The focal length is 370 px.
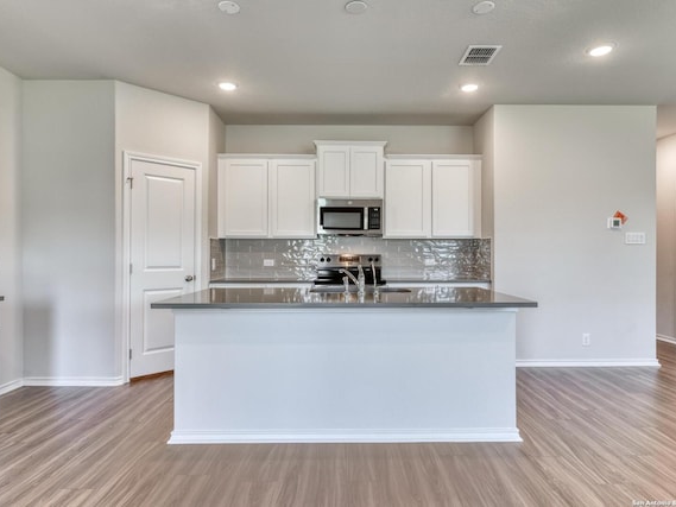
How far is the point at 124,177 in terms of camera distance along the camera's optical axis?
3556mm

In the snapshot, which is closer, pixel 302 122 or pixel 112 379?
pixel 112 379

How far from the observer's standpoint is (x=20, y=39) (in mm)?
2898

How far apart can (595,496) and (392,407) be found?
1109mm

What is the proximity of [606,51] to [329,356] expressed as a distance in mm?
3131

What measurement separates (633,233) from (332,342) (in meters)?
3.58

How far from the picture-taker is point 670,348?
14.8ft

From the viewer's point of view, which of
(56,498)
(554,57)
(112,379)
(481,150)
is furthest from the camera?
(481,150)

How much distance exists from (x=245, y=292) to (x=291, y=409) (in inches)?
33.5

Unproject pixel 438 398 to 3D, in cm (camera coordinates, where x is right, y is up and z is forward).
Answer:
(65, -93, 237)

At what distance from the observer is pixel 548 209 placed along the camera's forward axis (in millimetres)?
3885

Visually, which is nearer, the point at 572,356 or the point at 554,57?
the point at 554,57

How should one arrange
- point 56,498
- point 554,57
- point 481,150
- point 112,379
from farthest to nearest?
1. point 481,150
2. point 112,379
3. point 554,57
4. point 56,498

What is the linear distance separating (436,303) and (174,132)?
10.4 feet

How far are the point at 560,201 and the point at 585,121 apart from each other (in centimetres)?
89

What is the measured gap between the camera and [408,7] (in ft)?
7.84

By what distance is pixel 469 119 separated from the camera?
174 inches

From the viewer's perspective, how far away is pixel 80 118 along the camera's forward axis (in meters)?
3.54

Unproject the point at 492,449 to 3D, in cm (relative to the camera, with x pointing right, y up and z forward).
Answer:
(94, -119, 224)

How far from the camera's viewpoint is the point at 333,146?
4.27 meters

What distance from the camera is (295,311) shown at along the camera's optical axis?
2.41m

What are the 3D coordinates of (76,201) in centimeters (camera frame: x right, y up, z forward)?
(-239, 48, 354)
